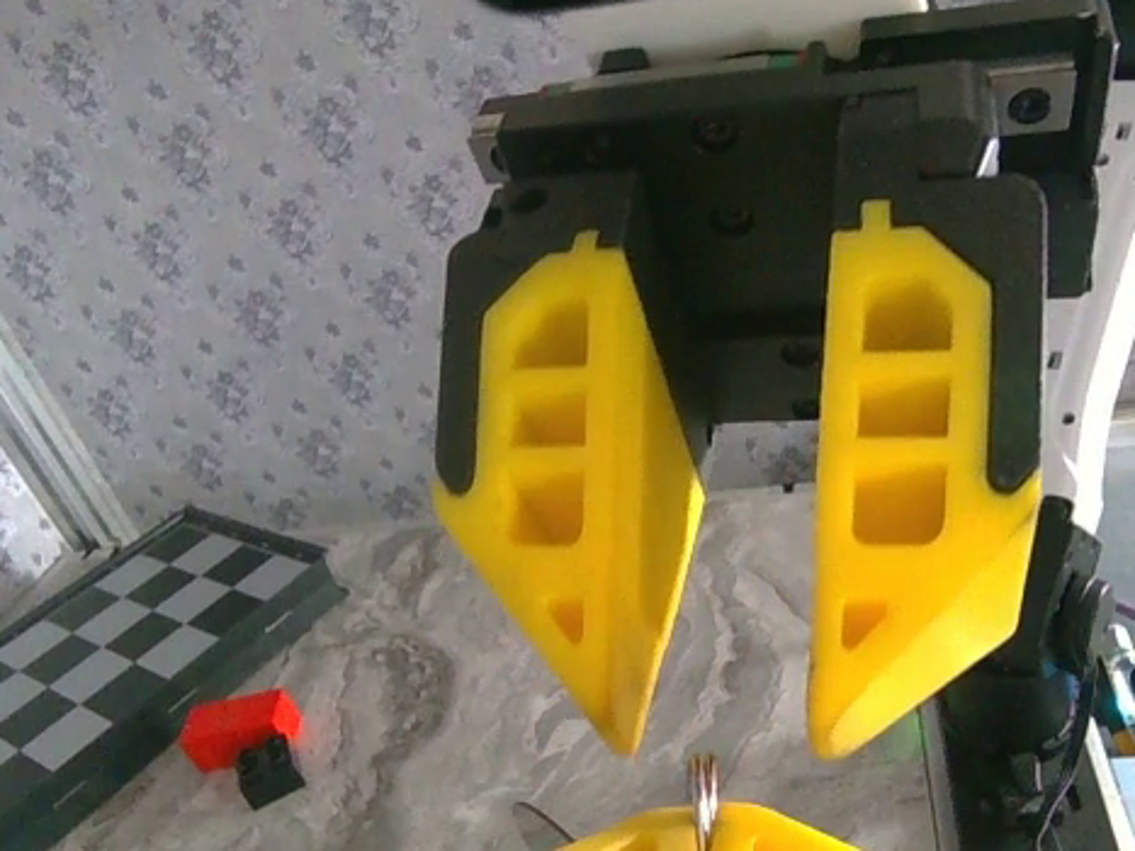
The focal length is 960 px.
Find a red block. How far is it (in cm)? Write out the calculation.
Location: (232, 725)
Edges: (180, 742), (299, 718)
Apparent size = √((299 − 180)² + (742 − 718)²) = 121 px
Actual size ≈ 7.0 cm
Distance = focal length × actual size ÷ apparent size = 960 × 7.0 ÷ 121 = 55.5 cm
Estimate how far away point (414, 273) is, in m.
0.74
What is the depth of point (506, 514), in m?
0.12
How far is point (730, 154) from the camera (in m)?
0.14
